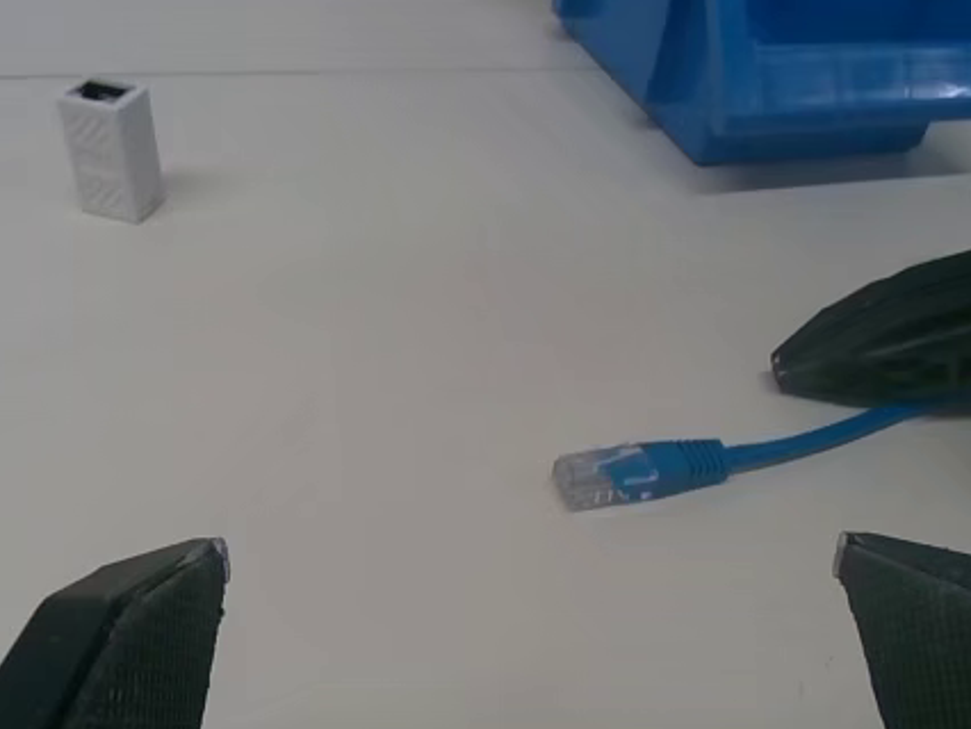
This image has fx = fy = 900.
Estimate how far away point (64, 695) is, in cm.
6.6
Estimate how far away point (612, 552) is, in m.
0.191
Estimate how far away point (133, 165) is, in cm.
24.6
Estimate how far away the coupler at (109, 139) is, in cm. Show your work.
True size ≈ 3.7 cm
Edges: (100, 80), (122, 220)
Size in pixels = √((122 - 100)² + (220 - 80)²) = 142 px
Depth = focal length · true size / size in pixels = 900 · 3.7 / 142 = 23.5 cm
